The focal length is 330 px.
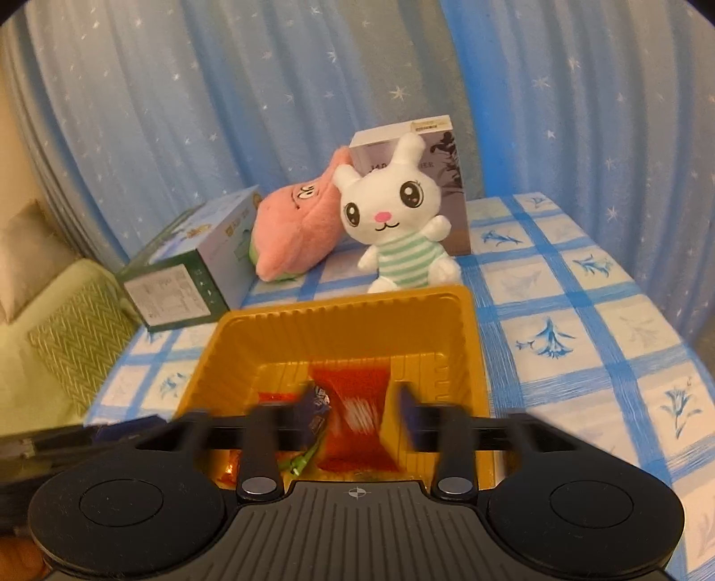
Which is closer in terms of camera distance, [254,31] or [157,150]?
[254,31]

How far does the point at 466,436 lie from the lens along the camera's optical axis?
75mm

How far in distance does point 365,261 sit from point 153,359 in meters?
0.37

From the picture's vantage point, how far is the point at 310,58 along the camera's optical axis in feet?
1.74

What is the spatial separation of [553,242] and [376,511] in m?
0.48

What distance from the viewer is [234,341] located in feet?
1.18

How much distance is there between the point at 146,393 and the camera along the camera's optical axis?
40.6cm

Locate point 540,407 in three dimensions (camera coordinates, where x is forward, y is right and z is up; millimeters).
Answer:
(254, 162, -87)

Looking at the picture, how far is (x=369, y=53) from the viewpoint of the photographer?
1.433 feet

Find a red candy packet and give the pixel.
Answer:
[358,398]

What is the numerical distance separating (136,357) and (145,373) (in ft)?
0.22

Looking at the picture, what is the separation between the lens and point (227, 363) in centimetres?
34.4

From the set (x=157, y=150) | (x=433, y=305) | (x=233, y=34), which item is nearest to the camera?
(x=433, y=305)

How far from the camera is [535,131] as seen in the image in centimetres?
49.4

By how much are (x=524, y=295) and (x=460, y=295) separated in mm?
129

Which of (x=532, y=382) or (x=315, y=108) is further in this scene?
(x=315, y=108)

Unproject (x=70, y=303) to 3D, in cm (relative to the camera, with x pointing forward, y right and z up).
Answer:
(88.6, -104.7, 2.1)

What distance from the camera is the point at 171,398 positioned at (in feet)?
1.27
